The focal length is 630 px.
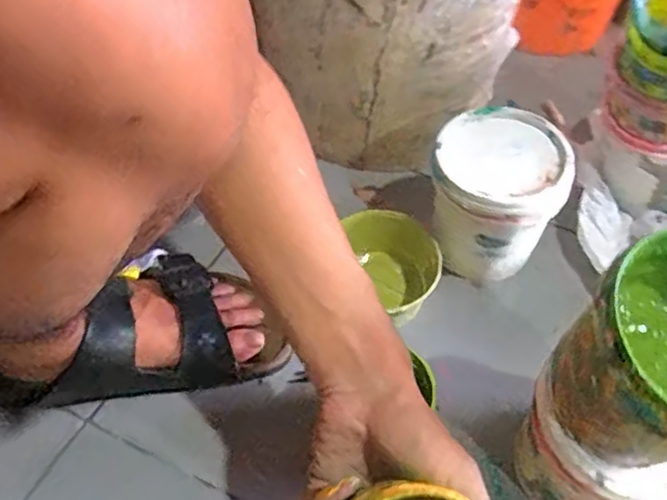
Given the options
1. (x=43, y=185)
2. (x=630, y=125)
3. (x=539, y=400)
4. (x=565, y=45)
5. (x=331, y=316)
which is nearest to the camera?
(x=43, y=185)

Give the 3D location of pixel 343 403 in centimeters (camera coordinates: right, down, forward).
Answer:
(0.6, 9.2, 37.2)

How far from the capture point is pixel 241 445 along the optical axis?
54.1 cm

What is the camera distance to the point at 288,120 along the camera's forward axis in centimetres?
40.0

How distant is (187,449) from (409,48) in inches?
15.91

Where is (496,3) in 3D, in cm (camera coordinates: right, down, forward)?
(15.0, -22.6, 57.0)

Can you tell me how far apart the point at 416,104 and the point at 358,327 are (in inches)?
13.15

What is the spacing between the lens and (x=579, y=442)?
39.8cm

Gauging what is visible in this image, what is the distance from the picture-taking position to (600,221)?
2.054 ft

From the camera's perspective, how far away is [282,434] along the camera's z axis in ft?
1.784

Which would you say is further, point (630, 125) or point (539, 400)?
point (630, 125)

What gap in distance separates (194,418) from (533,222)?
341mm

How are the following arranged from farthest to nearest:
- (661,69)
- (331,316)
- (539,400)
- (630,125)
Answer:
(630,125) > (661,69) > (539,400) > (331,316)

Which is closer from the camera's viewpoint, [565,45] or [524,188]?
[524,188]

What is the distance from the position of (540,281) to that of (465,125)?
0.593 feet

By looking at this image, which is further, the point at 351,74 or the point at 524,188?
the point at 351,74

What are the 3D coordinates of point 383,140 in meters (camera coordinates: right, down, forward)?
(0.055, -0.117, 0.672)

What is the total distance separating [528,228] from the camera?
544 millimetres

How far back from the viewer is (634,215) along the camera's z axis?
654 millimetres

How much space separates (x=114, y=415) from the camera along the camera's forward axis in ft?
1.822

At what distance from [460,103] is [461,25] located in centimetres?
11.0

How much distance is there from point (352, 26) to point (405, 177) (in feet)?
0.649

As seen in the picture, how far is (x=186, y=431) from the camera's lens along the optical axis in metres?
0.546
